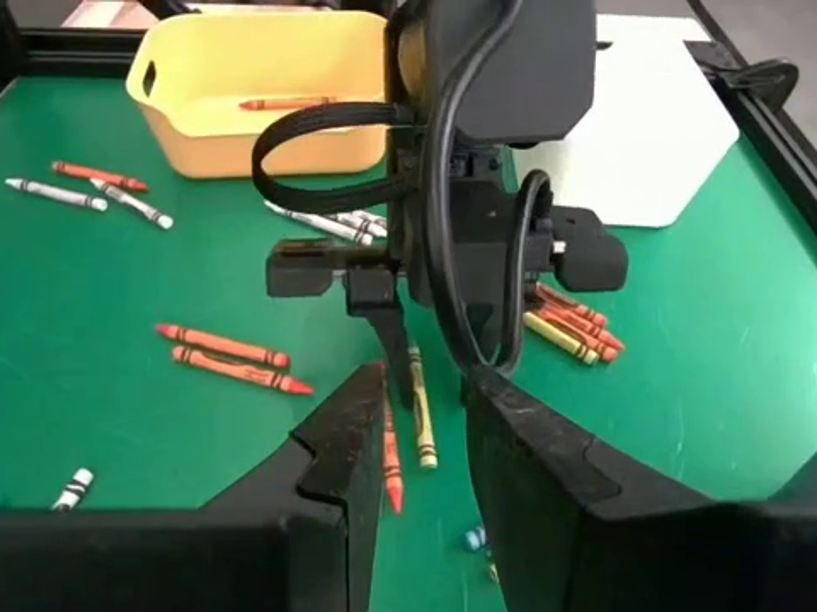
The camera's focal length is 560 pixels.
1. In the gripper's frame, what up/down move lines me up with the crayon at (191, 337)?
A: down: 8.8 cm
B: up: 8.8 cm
A
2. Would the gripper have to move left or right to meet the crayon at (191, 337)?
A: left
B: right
A
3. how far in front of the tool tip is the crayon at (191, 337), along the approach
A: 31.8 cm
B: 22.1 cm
B
